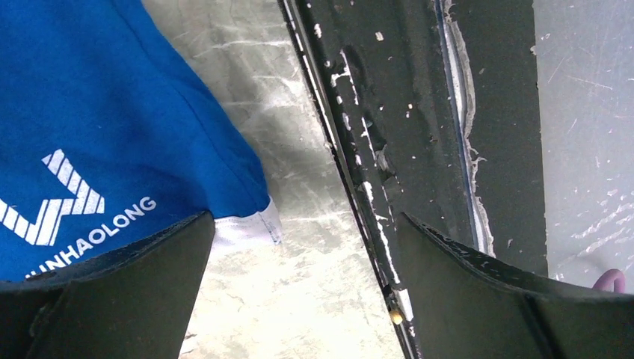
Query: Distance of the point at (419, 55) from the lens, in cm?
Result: The point at (419, 55) sits about 15.7 cm away.
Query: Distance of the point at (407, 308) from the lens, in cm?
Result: The point at (407, 308) sits about 21.7 cm away.
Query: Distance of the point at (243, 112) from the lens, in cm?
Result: The point at (243, 112) sits about 14.3 cm away.
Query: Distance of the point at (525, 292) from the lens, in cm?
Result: The point at (525, 292) sits about 6.1 cm away.
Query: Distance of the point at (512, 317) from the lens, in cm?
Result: The point at (512, 317) sits about 6.1 cm away.
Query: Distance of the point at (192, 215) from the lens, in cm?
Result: The point at (192, 215) sits about 13.5 cm away.
